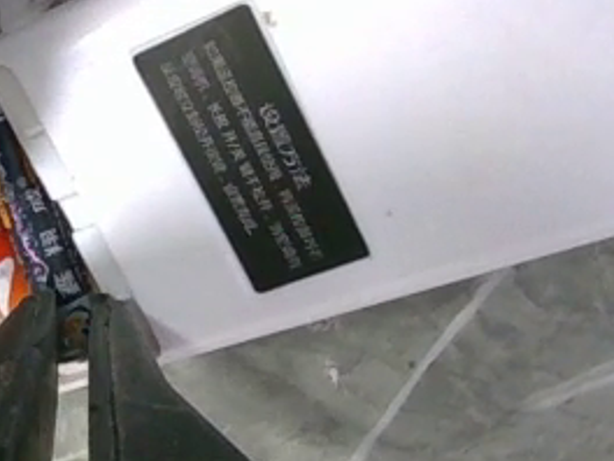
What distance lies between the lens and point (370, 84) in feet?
0.418

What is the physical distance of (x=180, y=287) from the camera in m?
0.142

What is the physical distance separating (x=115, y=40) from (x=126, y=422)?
56mm

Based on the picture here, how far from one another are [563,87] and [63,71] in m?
0.062

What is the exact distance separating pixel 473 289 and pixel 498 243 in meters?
0.024

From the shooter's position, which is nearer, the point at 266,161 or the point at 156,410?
the point at 156,410

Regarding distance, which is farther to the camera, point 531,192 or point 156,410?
point 531,192

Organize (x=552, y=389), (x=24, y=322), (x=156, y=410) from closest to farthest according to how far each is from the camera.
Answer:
(x=156, y=410)
(x=24, y=322)
(x=552, y=389)

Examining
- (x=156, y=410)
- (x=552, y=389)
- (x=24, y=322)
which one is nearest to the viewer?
(x=156, y=410)

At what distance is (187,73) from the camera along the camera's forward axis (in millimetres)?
129

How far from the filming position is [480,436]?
0.168 meters

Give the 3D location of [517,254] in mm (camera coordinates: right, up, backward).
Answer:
(26, -3, -135)

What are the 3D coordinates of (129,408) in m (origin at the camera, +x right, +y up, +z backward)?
(-0.017, -0.017, -0.096)

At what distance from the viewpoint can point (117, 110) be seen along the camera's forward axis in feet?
0.433

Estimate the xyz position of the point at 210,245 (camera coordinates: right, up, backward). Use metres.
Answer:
(-0.014, -0.002, -0.139)

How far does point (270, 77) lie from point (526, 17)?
0.100 ft

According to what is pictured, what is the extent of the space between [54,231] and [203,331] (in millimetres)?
26

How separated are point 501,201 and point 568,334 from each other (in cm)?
3.6

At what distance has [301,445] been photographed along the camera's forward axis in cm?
17.3

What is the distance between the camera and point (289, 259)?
138mm

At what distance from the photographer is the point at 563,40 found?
0.123 meters

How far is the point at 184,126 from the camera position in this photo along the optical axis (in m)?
0.132
